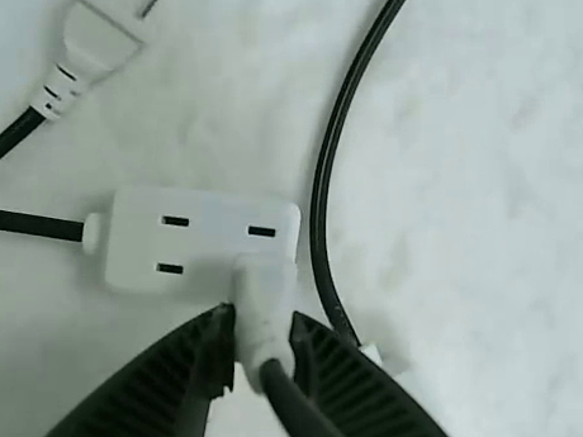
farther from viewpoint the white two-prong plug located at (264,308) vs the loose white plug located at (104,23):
the loose white plug
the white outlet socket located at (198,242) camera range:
15.4 centimeters
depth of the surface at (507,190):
15.4 centimeters
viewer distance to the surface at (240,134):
15.7 centimeters
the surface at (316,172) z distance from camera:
15.5 centimeters
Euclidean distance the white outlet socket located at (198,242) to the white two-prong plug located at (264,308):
3.8 centimeters
